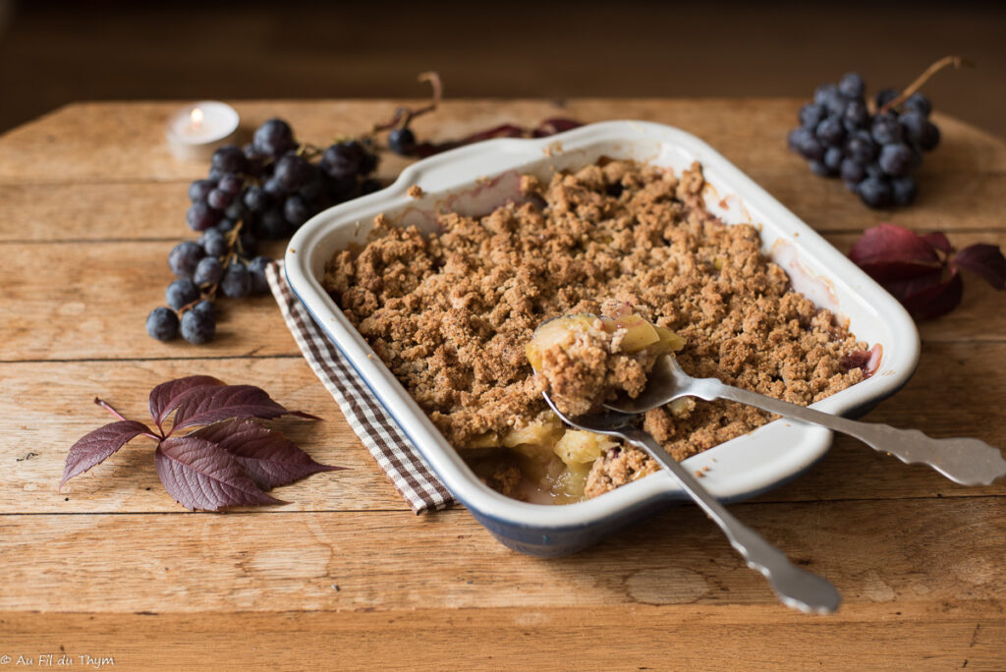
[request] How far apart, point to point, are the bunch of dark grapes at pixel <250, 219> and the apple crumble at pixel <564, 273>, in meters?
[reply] ~0.187 m
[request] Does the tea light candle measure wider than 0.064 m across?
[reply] no
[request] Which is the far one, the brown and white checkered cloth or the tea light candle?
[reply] The tea light candle is deeper.
